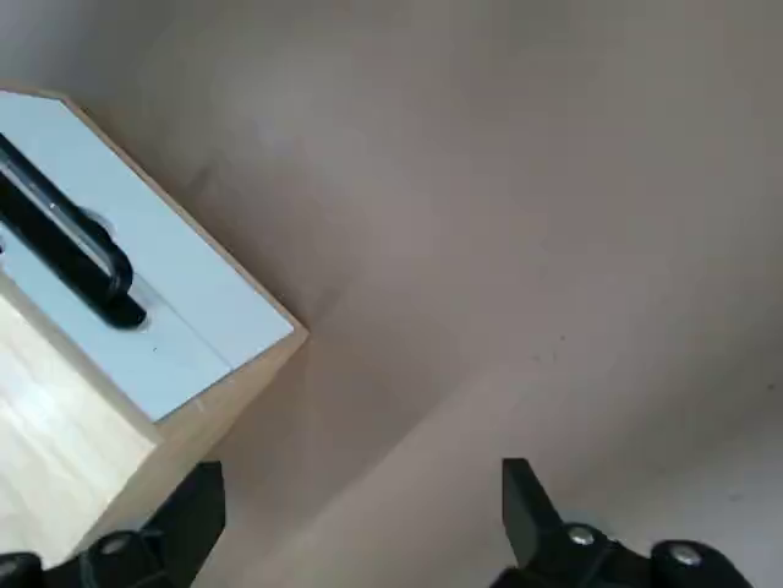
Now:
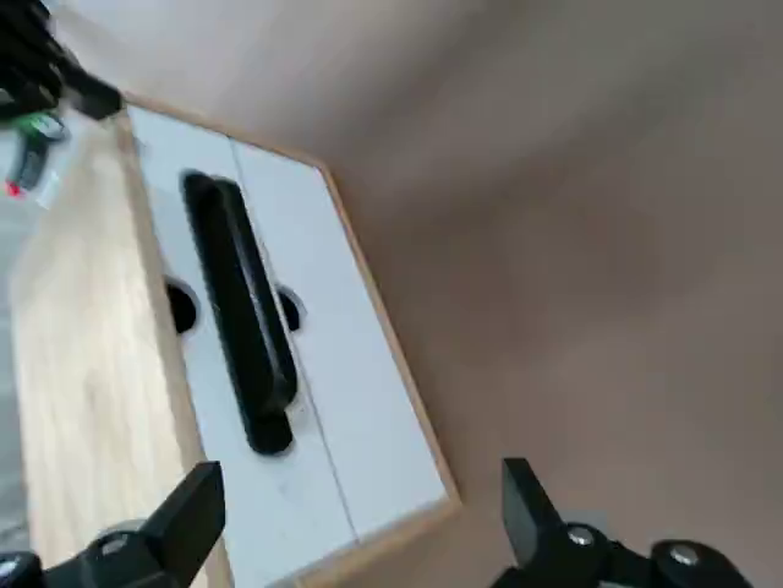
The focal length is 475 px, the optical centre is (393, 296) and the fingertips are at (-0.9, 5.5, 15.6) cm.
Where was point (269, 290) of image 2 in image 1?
[69, 202]
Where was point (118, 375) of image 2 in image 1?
out of view
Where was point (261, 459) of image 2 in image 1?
[122, 332]
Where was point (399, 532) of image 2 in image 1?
[265, 358]
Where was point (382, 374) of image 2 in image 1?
[201, 255]
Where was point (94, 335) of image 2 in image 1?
out of view
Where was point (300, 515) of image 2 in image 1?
[177, 361]
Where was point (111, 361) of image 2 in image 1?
out of view
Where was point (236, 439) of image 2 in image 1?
[94, 323]
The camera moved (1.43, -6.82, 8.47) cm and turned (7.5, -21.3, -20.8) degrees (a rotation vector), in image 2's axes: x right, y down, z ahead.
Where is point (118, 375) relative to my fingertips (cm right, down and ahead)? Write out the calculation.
Same point in image 1: out of view, so can't triangulate
Depth ~ 28.6 cm
Right of the camera = (x - centre x) * depth / focal length = (118 - 393) * 28.6 / 475 = -16.6 cm
Down from the camera = (y - centre y) * depth / focal length = (375 - 296) * 28.6 / 475 = 4.8 cm
Offset = (right, down, depth) - fingertips = (-16.6, 4.8, 28.6) - (-0.9, 5.5, 15.6) = (-15.7, -0.7, 13.0) cm
Between the fingers? no
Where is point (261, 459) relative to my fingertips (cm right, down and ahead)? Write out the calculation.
Same point in image 1: (122, 332)
Lens distortion: small
Corrected for the turn = (122, 332) rotated by (-7.5, 21.3, 20.8) degrees = (313, 328)
Parallax in y = 328 - 459 = -131 px
Pixels from centre = 328 - 296 = 32 px
Depth = (focal length * move down - pixels from centre * move ahead) / parallax = (475 * (-6.82) - 32 * 8.47) / (-131) = (-3239.5 - 271.04) / (-131) = -3510.54 / (-131) = 26.8 cm
Right of the camera = (x - centre x) * depth / focal length = (261 - 393) * 26.8 / 475 = -7.4 cm
Down from the camera = (y - centre y) * depth / focal length = (459 - 296) * 26.8 / 475 = 9.2 cm
Offset = (right, down, depth) - fingertips = (-7.4, 9.2, 26.8) - (-0.9, 5.5, 15.6) = (-6.5, 3.7, 11.2) cm
Between the fingers? no
